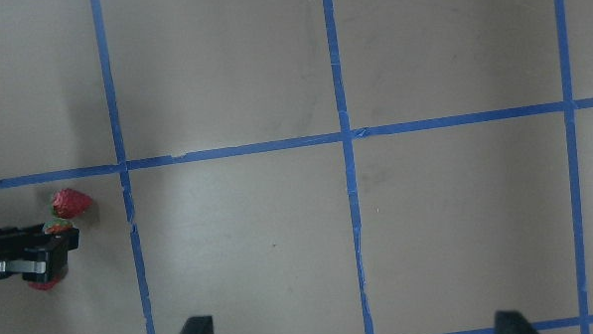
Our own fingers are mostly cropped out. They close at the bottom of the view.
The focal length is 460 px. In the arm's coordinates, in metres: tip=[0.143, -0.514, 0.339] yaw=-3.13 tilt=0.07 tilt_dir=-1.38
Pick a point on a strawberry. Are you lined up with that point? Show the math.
Strawberry: pixel (71, 202)
Going straight down, the gripper lands at: (335, 201)
Gap right in the image ≈ -0.277 m
Gap up in the image ≈ 0.007 m
Image right, in the arm's axes = (cos(yaw), sin(yaw)) = (cos(-3.13), sin(-3.13)) = (-1.000, -0.012)
Image up, in the arm's axes = (-sin(yaw), cos(yaw)) = (0.012, -1.000)
Move = gap right × image right + gap up × image up = -0.277 × (-1.000, -0.012) + 0.007 × (0.012, -1.000) = (0.277, -0.004) m
New position = tip + move = (0.143, -0.514) + (0.277, -0.004) = (0.420, -0.518) m
Length of the move = √(0.277² + (-0.004)²) = 0.277 m
Lined up (within 0.02 m)? 0.277 ≥ 0.02, so no
